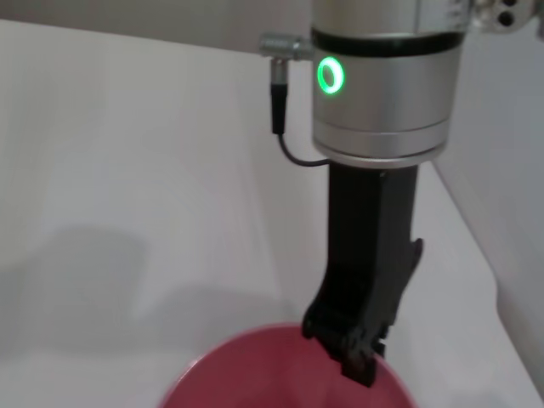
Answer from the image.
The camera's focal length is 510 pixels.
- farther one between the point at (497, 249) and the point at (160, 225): point at (497, 249)
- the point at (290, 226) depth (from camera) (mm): 506
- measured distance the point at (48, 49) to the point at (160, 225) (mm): 279
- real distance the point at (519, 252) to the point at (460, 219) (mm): 80
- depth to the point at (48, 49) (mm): 579
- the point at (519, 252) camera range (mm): 534
